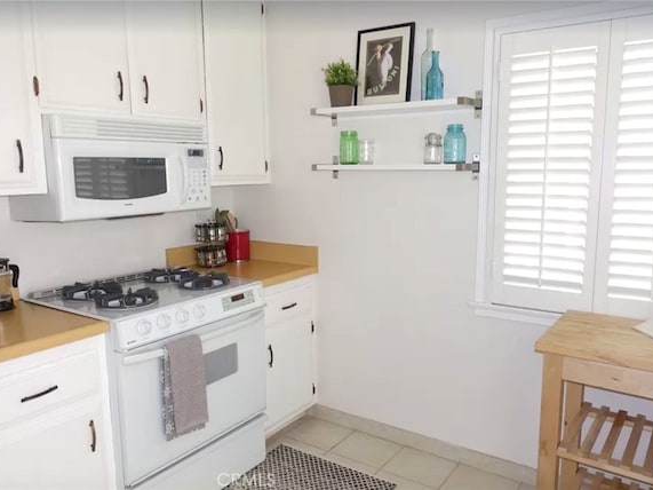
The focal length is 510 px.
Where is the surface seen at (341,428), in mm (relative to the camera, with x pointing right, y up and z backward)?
(88, -1084, -3016)

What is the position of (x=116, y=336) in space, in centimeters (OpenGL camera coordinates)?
(-79, -34, -193)

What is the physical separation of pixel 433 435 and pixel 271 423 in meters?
0.87

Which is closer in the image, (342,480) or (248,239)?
(342,480)

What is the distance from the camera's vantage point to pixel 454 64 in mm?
2424

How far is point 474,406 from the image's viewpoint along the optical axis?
257 centimetres

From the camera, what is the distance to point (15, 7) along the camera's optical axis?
6.25ft

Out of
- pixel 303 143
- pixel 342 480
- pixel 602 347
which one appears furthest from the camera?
pixel 303 143

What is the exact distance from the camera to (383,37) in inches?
102

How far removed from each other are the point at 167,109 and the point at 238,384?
1350 mm

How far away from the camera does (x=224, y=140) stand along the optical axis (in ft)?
9.09

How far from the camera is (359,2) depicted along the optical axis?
8.74ft

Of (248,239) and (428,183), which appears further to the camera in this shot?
(248,239)

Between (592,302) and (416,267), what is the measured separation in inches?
33.2

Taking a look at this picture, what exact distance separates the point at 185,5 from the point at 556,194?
1966mm

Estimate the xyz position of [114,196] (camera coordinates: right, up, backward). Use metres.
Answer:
(-0.90, 0.21, -2.21)

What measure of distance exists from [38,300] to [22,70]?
95cm

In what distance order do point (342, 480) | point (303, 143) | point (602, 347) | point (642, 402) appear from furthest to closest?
1. point (303, 143)
2. point (342, 480)
3. point (642, 402)
4. point (602, 347)

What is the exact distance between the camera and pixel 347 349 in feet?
9.80

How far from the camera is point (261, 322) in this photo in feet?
8.37

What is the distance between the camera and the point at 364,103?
8.76 ft

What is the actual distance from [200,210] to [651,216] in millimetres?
2172
